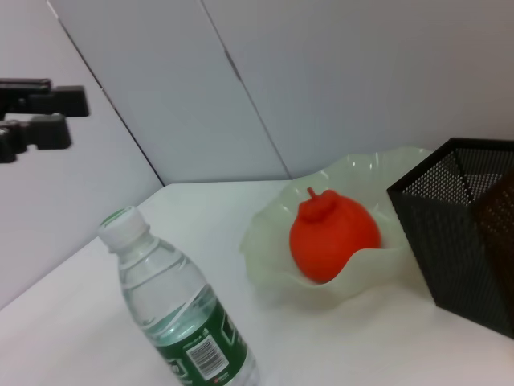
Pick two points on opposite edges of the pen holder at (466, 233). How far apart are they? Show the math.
Actual span ~ 12.9 cm
Edges: (450, 139), (450, 311)
Apparent span = 311 - 139 = 172 px
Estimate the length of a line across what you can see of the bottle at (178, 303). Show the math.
Actual span ~ 5.9 cm
Edges: (141, 330), (208, 283)
Apparent span = sqrt((208 - 141)**2 + (330 - 283)**2) = 82 px
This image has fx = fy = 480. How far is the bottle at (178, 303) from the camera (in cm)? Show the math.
Depth = focal length * actual span / apparent span = 480 * 5.9 / 82 = 34.5 cm
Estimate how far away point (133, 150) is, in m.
1.022
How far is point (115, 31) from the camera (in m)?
0.827
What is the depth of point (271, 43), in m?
0.620
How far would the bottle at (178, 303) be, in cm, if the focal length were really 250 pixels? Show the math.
Depth = focal length * actual span / apparent span = 250 * 5.9 / 82 = 18.0 cm
